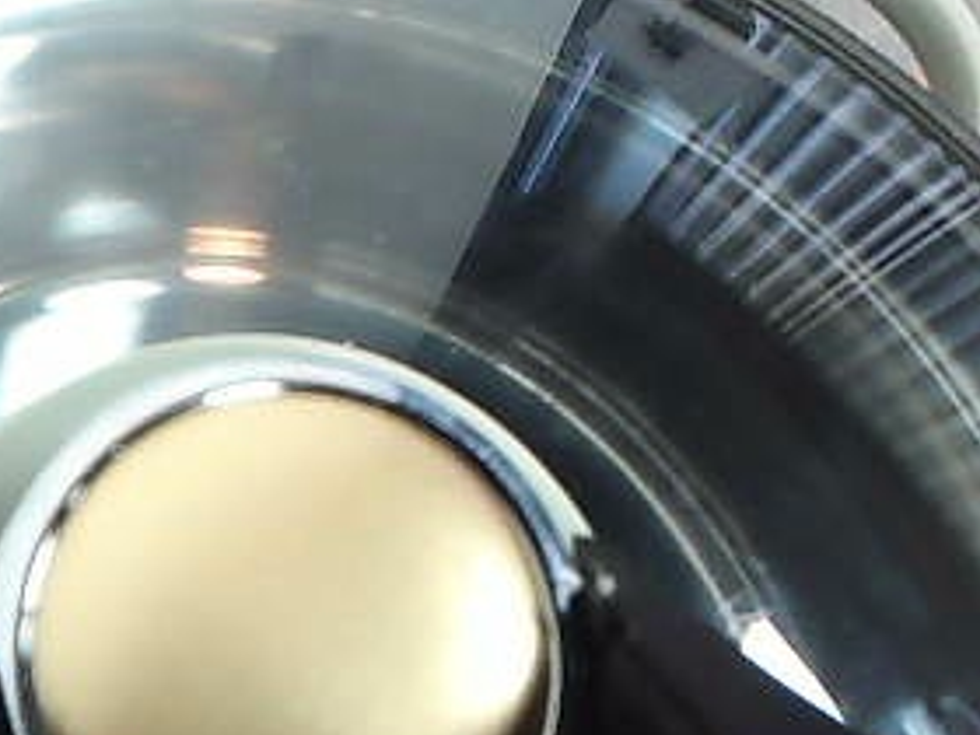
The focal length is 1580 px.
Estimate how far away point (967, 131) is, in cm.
21.1
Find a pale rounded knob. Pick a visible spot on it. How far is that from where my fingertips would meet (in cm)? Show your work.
Where the fingertips would meet: pixel (280, 599), depth ~ 13.3 cm
Pale rounded knob: pixel (299, 645), depth ~ 10.6 cm
Forward = object depth - fingertip depth = 10.6 - 13.3 = -2.7 cm
Right of the fingertips ~ 0.1 cm
Down from the fingertips ~ -0.2 cm
Total distance = sqrt(forward**2 + right**2 + down**2) = sqrt((-2.7)**2 + 0.1**2 + (-0.2)**2) = 2.7 cm
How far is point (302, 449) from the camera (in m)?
0.11
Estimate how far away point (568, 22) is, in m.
0.23
